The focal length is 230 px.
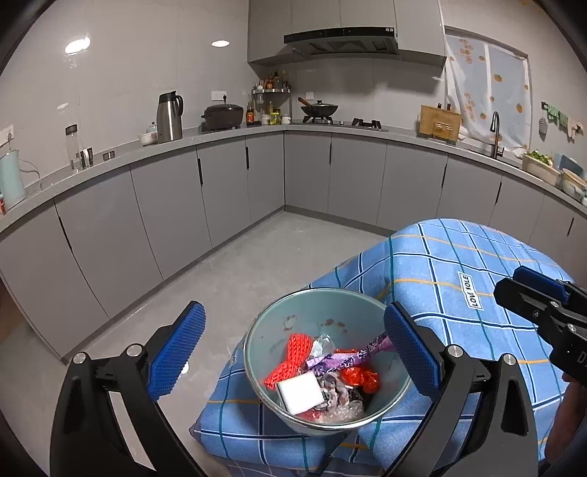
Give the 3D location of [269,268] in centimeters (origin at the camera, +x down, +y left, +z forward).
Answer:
(16.3, 15.1, 136.3)

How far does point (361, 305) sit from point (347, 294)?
30mm

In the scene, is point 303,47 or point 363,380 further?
point 303,47

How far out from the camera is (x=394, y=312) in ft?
0.323

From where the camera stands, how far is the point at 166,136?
2.943ft

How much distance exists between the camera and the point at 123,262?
84.7 cm

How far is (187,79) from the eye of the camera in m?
1.279

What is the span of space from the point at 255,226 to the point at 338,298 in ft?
4.964

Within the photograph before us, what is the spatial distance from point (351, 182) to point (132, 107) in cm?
166.7

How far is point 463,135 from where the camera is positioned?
4.498ft

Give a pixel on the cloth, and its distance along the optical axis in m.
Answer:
(440, 257), 0.386 m

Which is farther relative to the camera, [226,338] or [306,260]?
[306,260]

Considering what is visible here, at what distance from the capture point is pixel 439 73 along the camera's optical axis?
3.969ft

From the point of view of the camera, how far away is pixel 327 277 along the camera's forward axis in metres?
0.552

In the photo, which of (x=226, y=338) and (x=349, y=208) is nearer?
(x=226, y=338)

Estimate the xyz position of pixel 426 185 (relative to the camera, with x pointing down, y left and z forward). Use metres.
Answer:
(-0.377, -0.886, 1.299)

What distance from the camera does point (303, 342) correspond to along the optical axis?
355 millimetres

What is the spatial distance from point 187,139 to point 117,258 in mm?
666
